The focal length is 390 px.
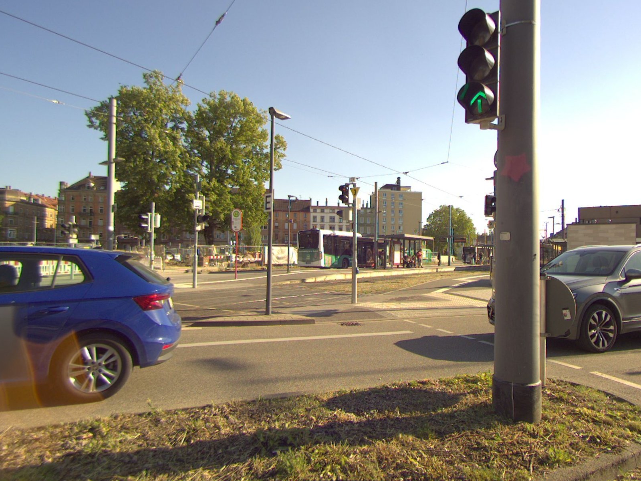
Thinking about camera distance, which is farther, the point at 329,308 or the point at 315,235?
the point at 315,235

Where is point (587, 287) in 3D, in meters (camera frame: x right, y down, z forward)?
(4.12, 0.70, 5.82)

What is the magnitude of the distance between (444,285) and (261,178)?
123 feet

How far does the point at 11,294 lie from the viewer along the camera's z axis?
12.2 ft

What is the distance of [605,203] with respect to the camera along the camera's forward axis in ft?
157

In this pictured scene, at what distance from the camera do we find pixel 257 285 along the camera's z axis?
1733cm

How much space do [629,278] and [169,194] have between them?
42163 millimetres

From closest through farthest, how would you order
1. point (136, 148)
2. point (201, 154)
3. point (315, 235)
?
point (315, 235) → point (136, 148) → point (201, 154)

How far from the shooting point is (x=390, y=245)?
3399 centimetres

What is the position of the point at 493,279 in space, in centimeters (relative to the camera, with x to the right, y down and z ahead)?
(142, 31, 314)

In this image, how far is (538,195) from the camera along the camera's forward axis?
300cm

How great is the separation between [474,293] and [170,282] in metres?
11.7

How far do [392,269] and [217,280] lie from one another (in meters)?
14.8

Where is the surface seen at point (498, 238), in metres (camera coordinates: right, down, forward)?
(1.45, -0.01, 3.14)

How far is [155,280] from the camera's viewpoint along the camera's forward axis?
4.16 metres

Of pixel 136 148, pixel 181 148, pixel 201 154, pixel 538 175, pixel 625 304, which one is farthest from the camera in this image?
pixel 201 154

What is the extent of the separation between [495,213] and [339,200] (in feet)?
29.5

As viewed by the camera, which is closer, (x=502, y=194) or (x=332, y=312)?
(x=502, y=194)

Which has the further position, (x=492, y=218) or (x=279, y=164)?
(x=279, y=164)

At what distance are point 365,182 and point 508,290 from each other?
882cm

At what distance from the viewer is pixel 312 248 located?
101ft

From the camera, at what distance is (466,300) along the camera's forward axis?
11.9m

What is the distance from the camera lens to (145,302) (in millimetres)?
4023
